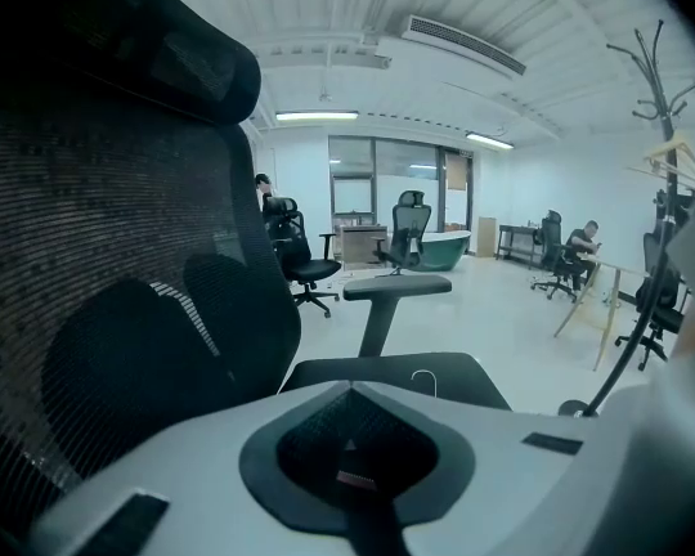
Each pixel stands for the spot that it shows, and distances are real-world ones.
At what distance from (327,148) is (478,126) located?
5.030m

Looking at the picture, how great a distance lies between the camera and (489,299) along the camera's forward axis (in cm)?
323.5

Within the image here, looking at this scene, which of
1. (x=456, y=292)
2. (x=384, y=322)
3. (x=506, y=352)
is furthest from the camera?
(x=456, y=292)

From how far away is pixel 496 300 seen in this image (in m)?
3.164

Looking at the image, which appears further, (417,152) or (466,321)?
(417,152)

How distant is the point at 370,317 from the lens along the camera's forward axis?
2.310 feet

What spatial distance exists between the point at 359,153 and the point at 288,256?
499.2cm

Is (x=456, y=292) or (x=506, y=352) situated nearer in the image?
(x=506, y=352)

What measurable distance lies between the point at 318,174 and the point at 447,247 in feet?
14.215

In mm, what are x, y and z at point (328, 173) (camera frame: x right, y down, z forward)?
(-589, -3279, 5696)

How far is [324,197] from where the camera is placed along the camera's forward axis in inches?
230.71

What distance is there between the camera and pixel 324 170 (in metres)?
5.645

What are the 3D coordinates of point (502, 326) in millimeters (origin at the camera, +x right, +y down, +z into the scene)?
(2227, 691, 2331)

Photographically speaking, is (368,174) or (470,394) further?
(368,174)

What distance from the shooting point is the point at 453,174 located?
6.465m

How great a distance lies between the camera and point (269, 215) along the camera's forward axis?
9.225ft

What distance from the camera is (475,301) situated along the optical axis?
10.394ft

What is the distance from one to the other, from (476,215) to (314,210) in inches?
237.98

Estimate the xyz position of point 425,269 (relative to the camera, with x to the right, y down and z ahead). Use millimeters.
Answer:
(2079, -229, 5020)

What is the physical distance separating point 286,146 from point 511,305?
6975mm

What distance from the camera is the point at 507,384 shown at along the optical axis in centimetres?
138.2

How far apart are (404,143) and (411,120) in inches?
34.31

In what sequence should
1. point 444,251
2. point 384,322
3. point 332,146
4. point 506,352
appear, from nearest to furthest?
point 384,322 → point 506,352 → point 444,251 → point 332,146
